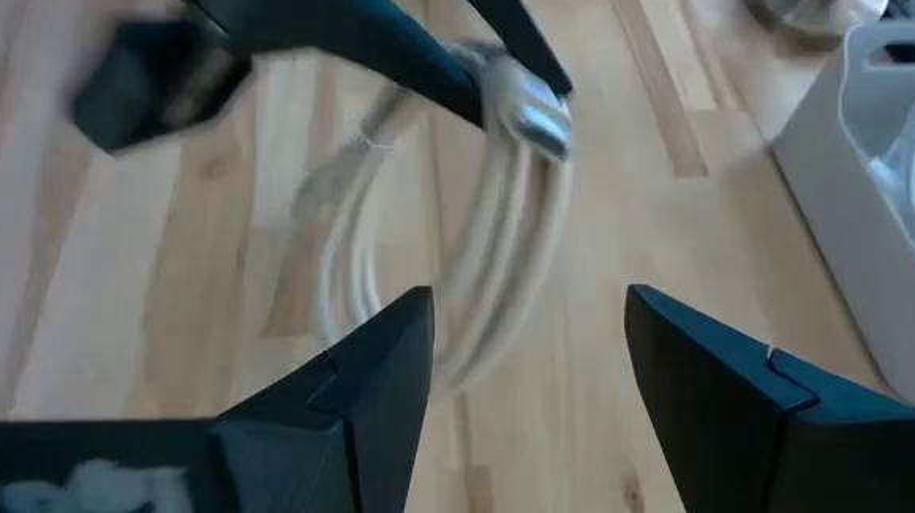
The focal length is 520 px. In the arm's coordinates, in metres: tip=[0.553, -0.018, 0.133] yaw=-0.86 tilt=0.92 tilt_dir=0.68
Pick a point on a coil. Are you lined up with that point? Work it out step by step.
Coil: pixel (495, 261)
Where the gripper would land, going straight down: (500, 436)
Offset right in the image ≈ -0.009 m
Offset up in the image ≈ 0.018 m
Image right, in the arm's axes = (cos(yaw), sin(yaw)) = (cos(-0.86), sin(-0.86)) = (0.652, -0.758)
Image up, in the arm's axes = (-sin(yaw), cos(yaw)) = (0.758, 0.652)
Move = offset right * image right + offset up * image up = -0.009 * (0.652, -0.758) + 0.018 * (0.758, 0.652) = (0.008, 0.019) m
Target = tip + move = (0.553, -0.018) + (0.008, 0.019) = (0.561, 0.001) m
Distance to move = sqrt(0.008^2 + 0.019^2) = 0.021 m
Lined up (within 0.02 m)? 0.021 >= 0.02, so no
